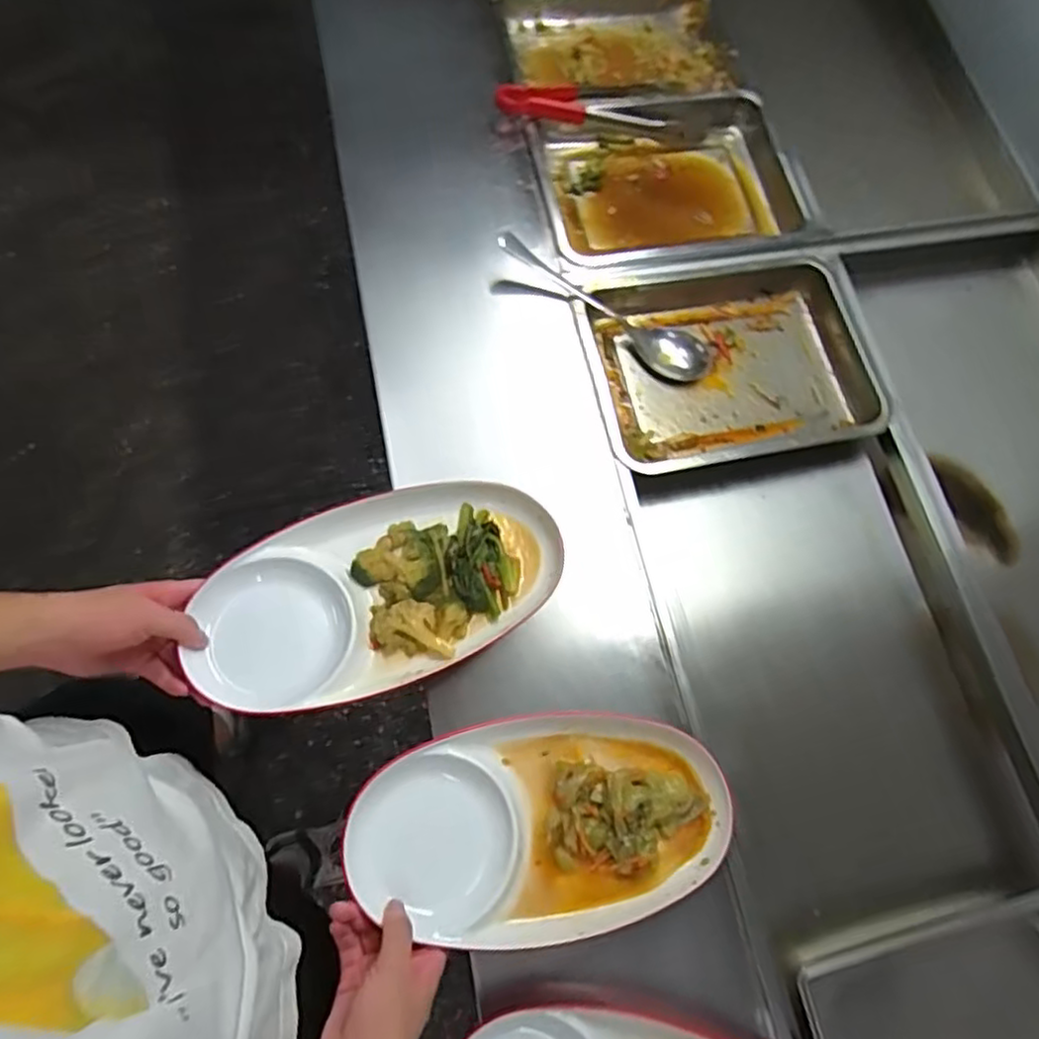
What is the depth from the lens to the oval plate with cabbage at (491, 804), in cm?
60.8
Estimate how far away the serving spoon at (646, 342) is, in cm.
85.2
